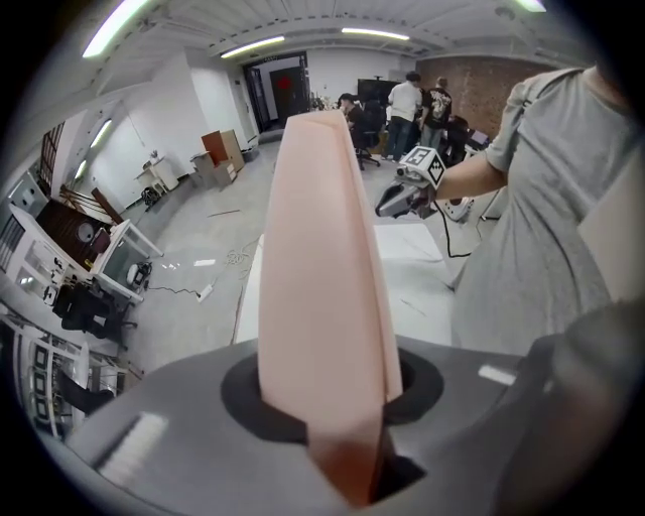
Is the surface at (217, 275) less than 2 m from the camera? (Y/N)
Y
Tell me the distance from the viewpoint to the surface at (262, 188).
2.31 m
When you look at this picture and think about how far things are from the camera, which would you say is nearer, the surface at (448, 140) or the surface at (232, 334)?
the surface at (232, 334)
